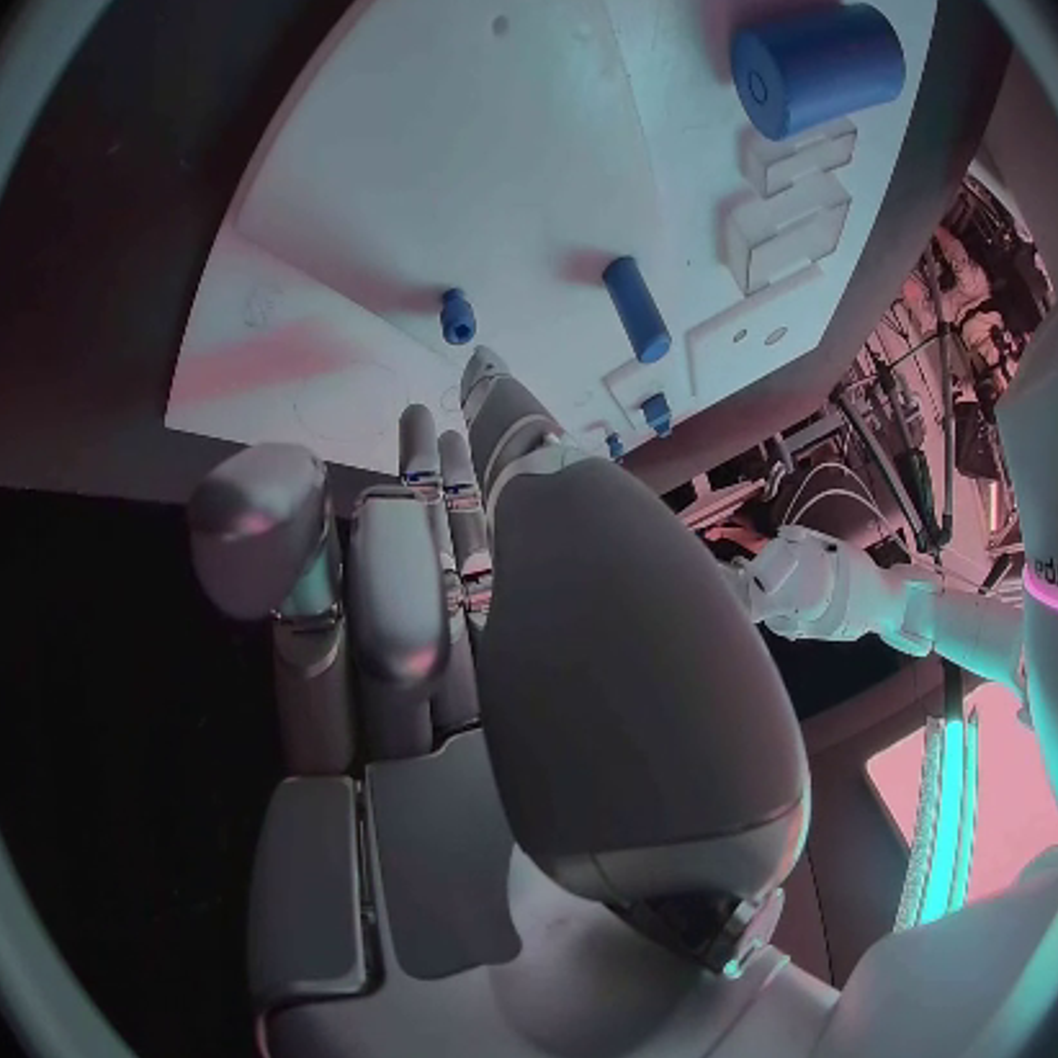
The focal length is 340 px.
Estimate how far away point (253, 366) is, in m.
0.12
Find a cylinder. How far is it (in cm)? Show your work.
Pixel: (642, 323)
Edges: (617, 262), (658, 359)
Size in pixels = sqrt((658 - 617)^2 + (359 - 262)^2) = 105 px
Actual size: about 4.1 cm
Depth = focal length * actual size / size in pixels = 340 * 4.1 / 105 = 13.3 cm
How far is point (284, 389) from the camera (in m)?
0.14
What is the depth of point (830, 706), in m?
2.31
